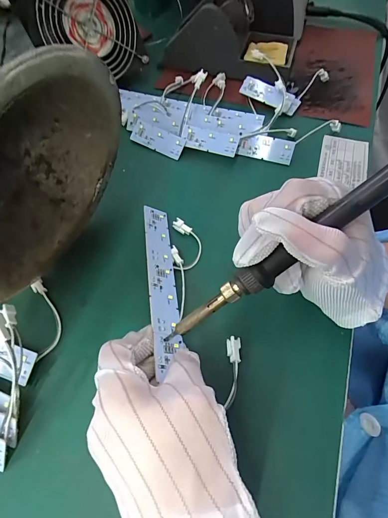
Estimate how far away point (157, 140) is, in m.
0.358
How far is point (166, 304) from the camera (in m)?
0.256
